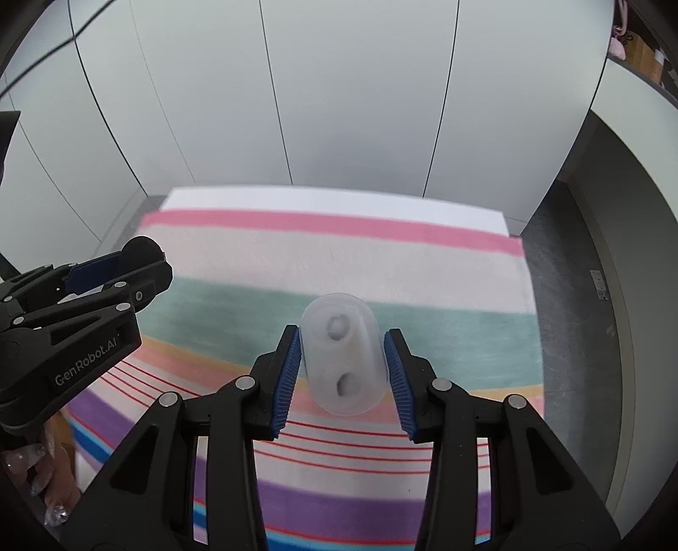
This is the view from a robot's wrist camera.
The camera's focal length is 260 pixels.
- Is the spot at x=244, y=79 less than 1 m out from the lens? Return a boolean.
- true
- What distance is the spot at x=259, y=263 from the camera at? In m, please. Answer in a sentence.
- The picture puts the spot at x=259, y=263 at a depth of 0.291 m.
- How far does the spot at x=304, y=386 sit from the spot at x=244, y=79? In m, please. Answer in a sentence.
- The estimated distance from the spot at x=304, y=386 to the spot at x=244, y=79 is 0.772 m.
- Along the viewing direction, how far away is the spot at x=442, y=91? In m, please. Answer in a sentence.
- The spot at x=442, y=91 has a depth from the camera of 0.515 m.
- In terms of distance from the camera, does the spot at x=398, y=360 exceed the spot at x=304, y=386? Return a boolean.
- false
- Please report the distance between the lens and the spot at x=394, y=101. In m, please. Answer in a sentence.
- The range from the camera to the spot at x=394, y=101 is 0.576 m.
- Please tell me the depth of the spot at x=427, y=176 as seen from the camera. In m, please. Answer in a sentence.
- In this image, the depth of the spot at x=427, y=176 is roughly 0.766 m.
